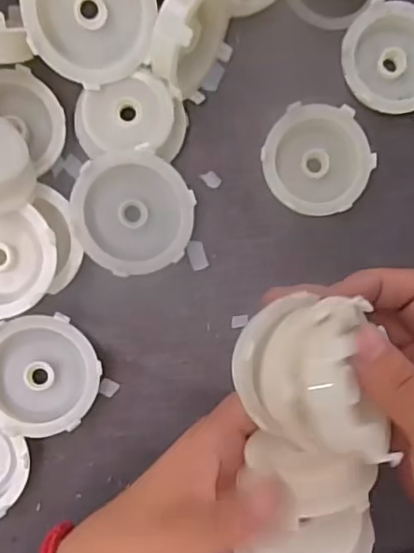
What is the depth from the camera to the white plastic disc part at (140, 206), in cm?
28.4
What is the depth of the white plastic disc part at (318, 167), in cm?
29.5
